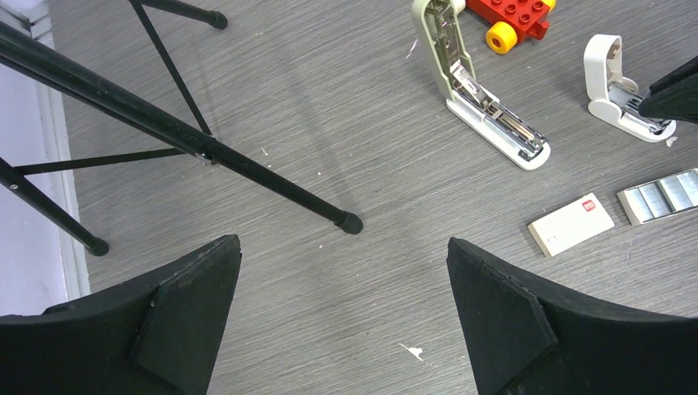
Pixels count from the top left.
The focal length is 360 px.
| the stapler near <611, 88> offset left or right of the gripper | 224 millimetres to the right |
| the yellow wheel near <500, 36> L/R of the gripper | right |
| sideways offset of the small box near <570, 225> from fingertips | 184 millimetres to the right |
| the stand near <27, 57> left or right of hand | left |
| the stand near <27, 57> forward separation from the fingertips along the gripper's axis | 71 millimetres |
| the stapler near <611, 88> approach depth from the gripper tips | 177 millimetres |
